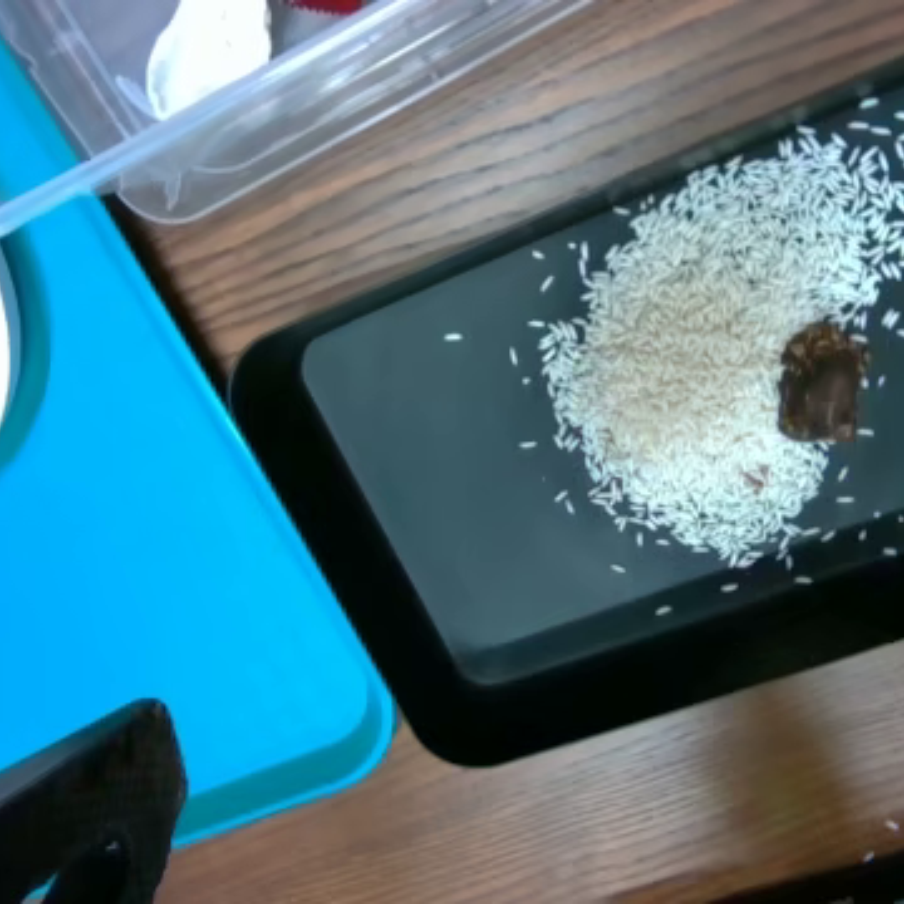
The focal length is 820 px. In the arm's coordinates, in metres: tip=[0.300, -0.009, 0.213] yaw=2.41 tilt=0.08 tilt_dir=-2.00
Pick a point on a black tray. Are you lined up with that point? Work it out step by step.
Black tray: at (531, 654)
Where the gripper would land: (584, 341)
Offset right in the image ≈ -0.021 m
Offset up in the image ≈ -0.137 m
Image right, in the arm's axes = (cos(yaw), sin(yaw)) = (cos(2.41), sin(2.41)) = (-0.744, 0.668)
Image up, in the arm's axes = (-sin(yaw), cos(yaw)) = (-0.668, -0.744)
Move = offset right × image right + offset up × image up = -0.021 × (-0.744, 0.668) + (-0.137) × (-0.668, -0.744) = (0.107, 0.088) m
Goal = tip + move = (0.300, -0.009) + (0.107, 0.088) = (0.407, 0.079) m
Distance to move = √(0.107² + 0.088²) = 0.139 m
Lined up (within 0.02 m)? 0.139 ≥ 0.02, so no
